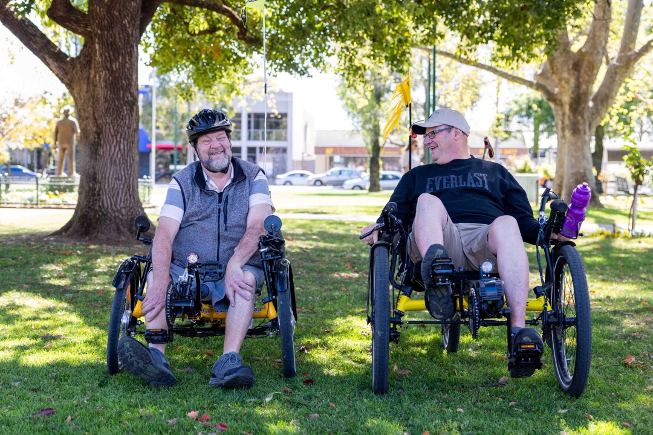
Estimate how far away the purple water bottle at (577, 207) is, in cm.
353.7
